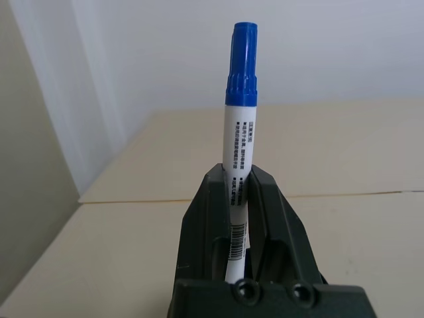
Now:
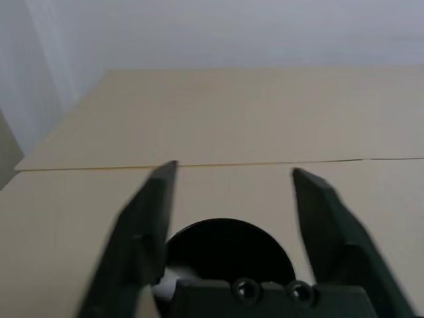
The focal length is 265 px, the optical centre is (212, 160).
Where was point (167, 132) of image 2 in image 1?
[208, 167]
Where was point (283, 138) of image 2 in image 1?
[320, 171]
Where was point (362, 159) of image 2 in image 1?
[402, 191]
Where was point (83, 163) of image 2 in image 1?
[135, 196]
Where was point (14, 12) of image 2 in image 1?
[80, 70]
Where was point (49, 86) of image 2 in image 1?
[102, 128]
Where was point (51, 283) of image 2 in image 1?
[113, 304]
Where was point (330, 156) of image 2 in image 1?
[368, 189]
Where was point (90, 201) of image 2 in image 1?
[142, 231]
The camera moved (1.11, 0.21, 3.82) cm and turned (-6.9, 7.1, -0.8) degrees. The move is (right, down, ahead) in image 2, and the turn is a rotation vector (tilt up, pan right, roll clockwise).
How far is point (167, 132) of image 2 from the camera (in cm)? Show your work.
Same point in image 1: (208, 167)
Lens distortion: small
With the camera's turn undone = (208, 167) rotated by (6.9, -7.1, 0.8) degrees = (175, 135)
Disparity in x = 175 - 167 = 8 px, too small to triangulate
Depth ~ 53.7 cm
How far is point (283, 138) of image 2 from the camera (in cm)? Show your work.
Same point in image 1: (320, 171)
Lens distortion: small
With the camera's turn undone = (320, 171) rotated by (6.9, -7.1, 0.8) degrees = (284, 140)
Disparity in y = 140 - 138 = 2 px, too small to triangulate
Depth ~ 49.8 cm
